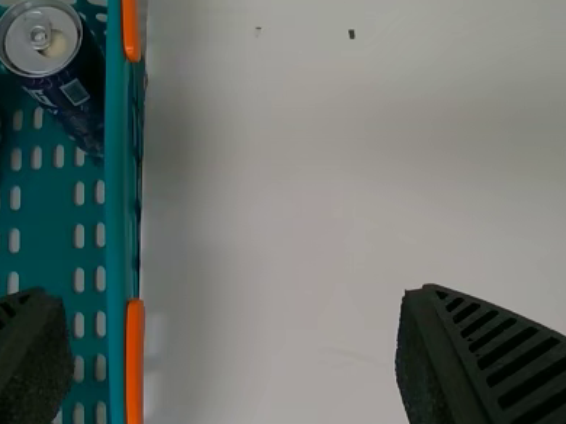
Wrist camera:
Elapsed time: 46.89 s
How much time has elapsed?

46.89 s

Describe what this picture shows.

A gripper's two dark jaws are open above a mostly bare white surface, with a teal basket with orange parts on the left holding a dark blue can.

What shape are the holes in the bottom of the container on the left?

They are elongated slots with rounded ends.

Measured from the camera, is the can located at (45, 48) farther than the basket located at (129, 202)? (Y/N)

Y.

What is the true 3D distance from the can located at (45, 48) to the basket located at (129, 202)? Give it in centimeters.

~13.0 cm.

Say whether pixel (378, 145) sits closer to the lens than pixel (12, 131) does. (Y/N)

Y.

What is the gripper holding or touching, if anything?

Nothing

